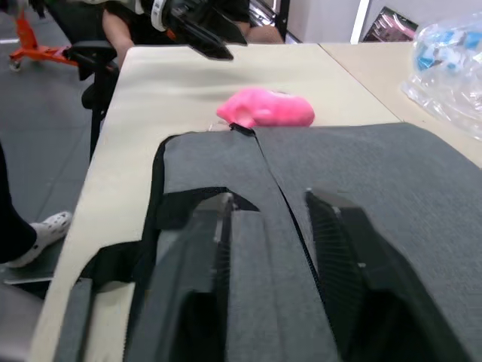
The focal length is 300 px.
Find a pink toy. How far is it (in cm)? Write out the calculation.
Location: (253, 107)
Edges: (220, 107), (312, 107)
Span in the image = 312 - 220 = 92 px
True span ≈ 10.2 cm
Distance = focal length · true span / span in the image = 300 · 10.2 / 92 = 33.3 cm
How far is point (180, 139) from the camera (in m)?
0.28
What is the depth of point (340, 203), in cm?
8.2
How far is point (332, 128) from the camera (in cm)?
31.1
